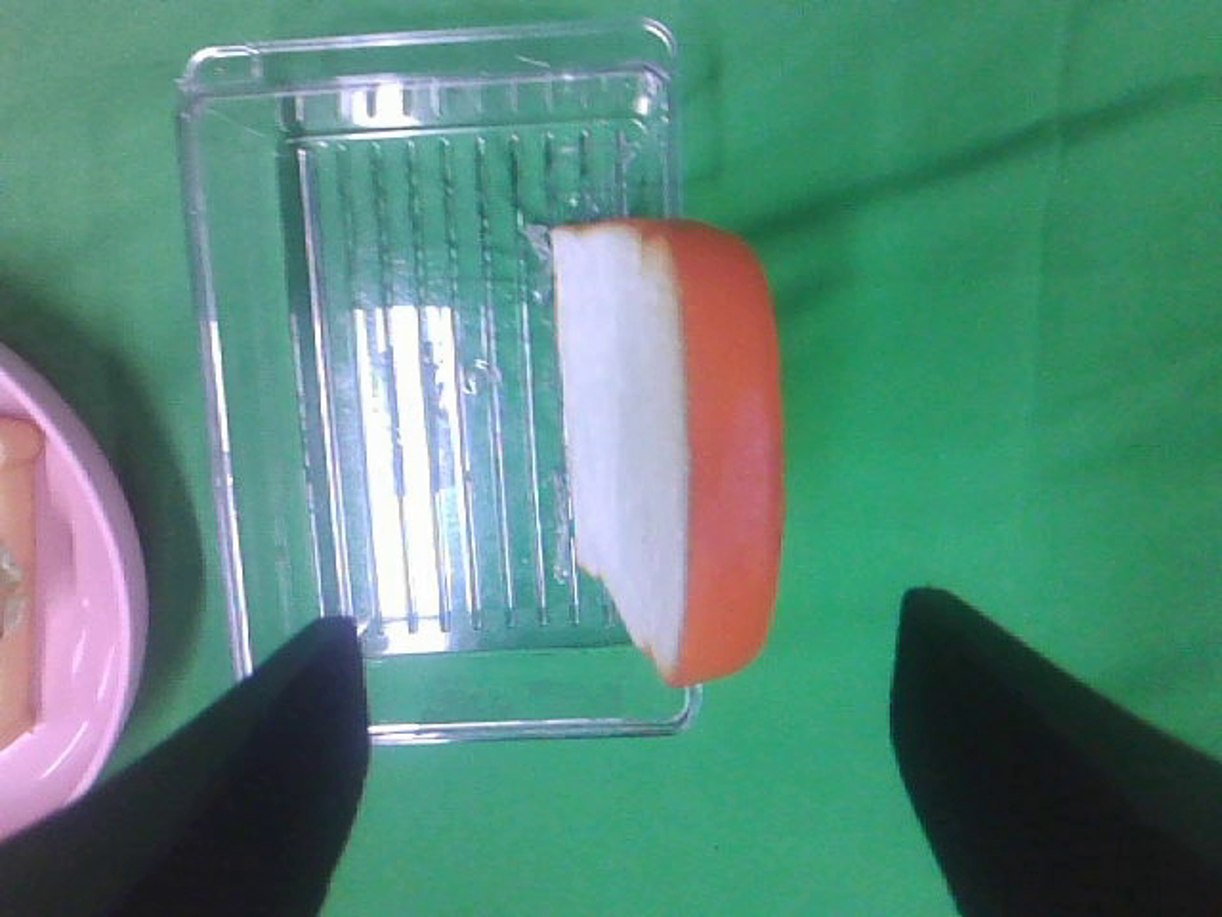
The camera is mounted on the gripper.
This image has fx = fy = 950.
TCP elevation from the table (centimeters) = 19.1
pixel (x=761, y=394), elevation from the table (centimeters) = 12.8
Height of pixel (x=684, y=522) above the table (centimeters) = 12.7
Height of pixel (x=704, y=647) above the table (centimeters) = 12.1
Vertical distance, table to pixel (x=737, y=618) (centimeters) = 12.3
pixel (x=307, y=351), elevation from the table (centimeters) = 0.0
